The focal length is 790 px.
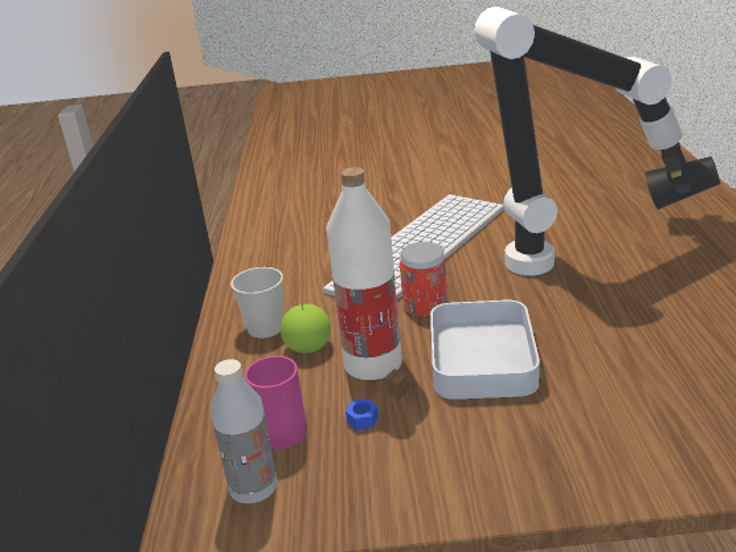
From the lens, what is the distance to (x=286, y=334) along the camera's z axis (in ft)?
3.950

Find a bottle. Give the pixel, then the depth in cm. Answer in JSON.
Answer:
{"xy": [242, 436], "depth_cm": 91.8}

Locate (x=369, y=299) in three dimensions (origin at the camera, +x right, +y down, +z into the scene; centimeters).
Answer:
(0.3, 3.3, 109.4)

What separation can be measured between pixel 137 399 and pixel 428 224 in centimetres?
82.6

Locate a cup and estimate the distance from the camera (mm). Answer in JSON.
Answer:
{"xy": [260, 305], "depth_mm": 1244}

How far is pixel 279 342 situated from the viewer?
1.270 m

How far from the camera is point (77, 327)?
1532 millimetres

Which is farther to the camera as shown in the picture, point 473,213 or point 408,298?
point 473,213

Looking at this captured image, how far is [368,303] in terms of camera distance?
1097 mm

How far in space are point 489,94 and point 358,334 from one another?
137.6 cm

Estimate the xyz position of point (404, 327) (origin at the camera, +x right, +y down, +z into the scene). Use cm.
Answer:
(5.9, 8.3, 127.3)

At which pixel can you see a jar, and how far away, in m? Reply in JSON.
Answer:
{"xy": [422, 278], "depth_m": 1.250}

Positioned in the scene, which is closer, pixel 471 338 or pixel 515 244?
pixel 471 338

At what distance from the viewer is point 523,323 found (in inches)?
48.71

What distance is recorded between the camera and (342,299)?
1109 millimetres

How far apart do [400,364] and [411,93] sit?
1382 millimetres

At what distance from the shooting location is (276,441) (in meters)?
1.043

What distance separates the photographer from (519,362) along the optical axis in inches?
45.70

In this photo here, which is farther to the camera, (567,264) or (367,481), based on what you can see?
(567,264)

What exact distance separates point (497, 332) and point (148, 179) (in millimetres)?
1272
